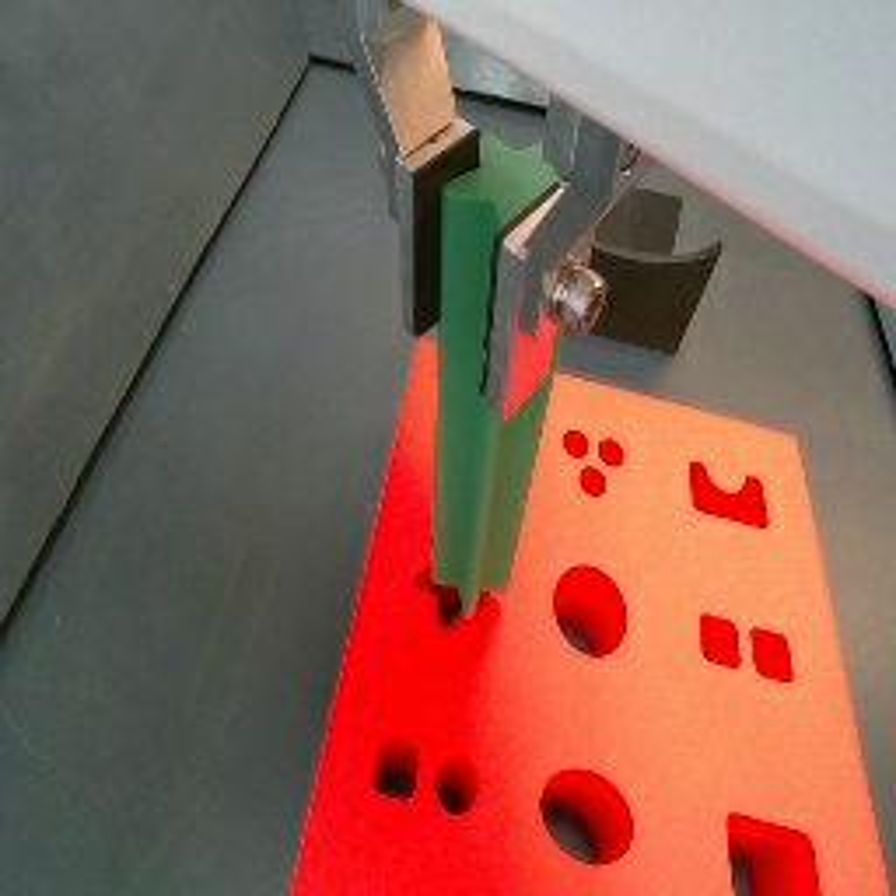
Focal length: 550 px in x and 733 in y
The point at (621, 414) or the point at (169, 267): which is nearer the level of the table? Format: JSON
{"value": "point at (169, 267)"}
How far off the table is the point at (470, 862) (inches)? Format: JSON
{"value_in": 1.9}
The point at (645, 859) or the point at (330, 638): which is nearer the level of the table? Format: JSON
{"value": "point at (330, 638)"}
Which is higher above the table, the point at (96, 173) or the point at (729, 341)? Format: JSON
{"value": "point at (96, 173)"}
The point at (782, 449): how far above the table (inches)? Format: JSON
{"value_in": 1.9}
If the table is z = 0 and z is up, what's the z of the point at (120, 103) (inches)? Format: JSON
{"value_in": 3.0}
